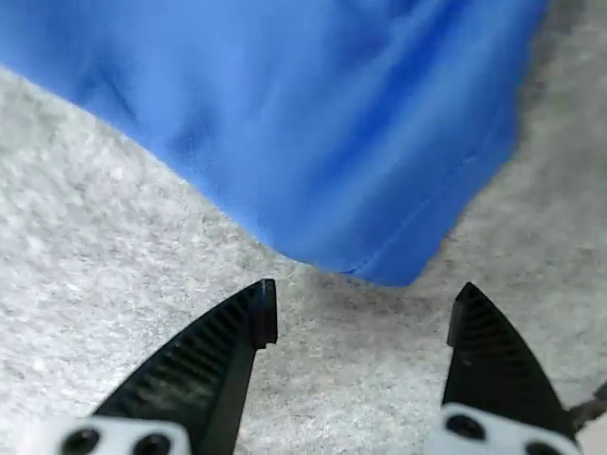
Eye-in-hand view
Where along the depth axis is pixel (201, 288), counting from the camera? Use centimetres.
15.4
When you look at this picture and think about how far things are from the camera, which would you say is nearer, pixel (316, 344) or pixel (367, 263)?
pixel (367, 263)
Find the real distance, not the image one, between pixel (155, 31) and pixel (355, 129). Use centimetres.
5.7
